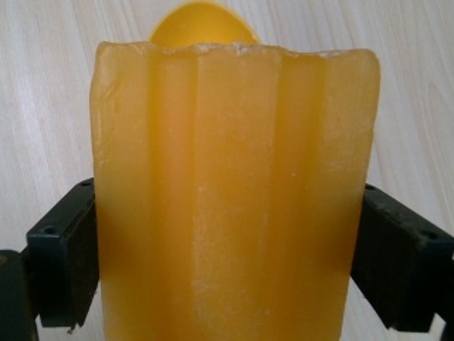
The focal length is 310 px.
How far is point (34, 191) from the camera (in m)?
0.20
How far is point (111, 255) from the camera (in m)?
0.08
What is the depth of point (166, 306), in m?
0.08
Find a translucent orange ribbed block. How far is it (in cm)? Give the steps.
Position in the image: (234, 192)
Edge pixels: (94, 184), (363, 184)
Size in pixels = 363 - 94 = 269 px
Physical size ~ 6.6 cm
Depth = focal length * physical size / size in pixels = 310 * 6.6 / 269 = 7.6 cm
